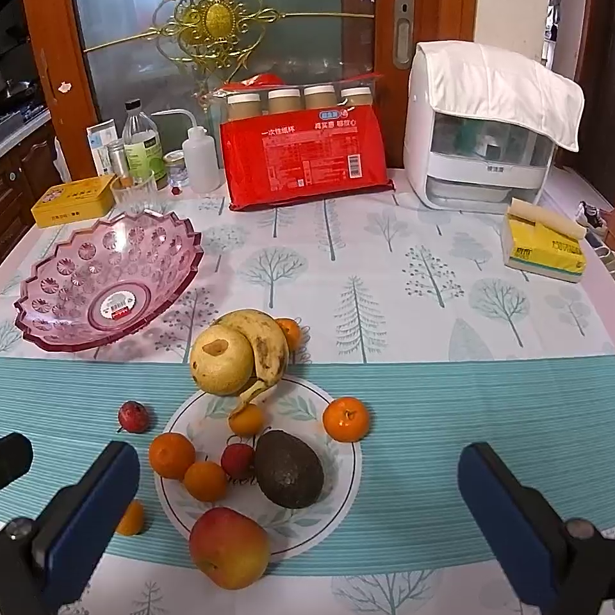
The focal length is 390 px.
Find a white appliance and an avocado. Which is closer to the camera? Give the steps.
White appliance: pixel (487, 114), depth: about 47.0 cm
Avocado: pixel (288, 467), depth: about 31.2 cm
Comparison: 31.2 < 47.0
Answer: avocado
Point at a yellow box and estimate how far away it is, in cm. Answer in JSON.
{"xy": [85, 198], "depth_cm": 65.7}
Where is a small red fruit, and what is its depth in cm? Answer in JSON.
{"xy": [238, 455], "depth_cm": 34.0}
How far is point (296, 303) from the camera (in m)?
0.504
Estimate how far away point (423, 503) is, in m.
0.328
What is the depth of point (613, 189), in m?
2.079
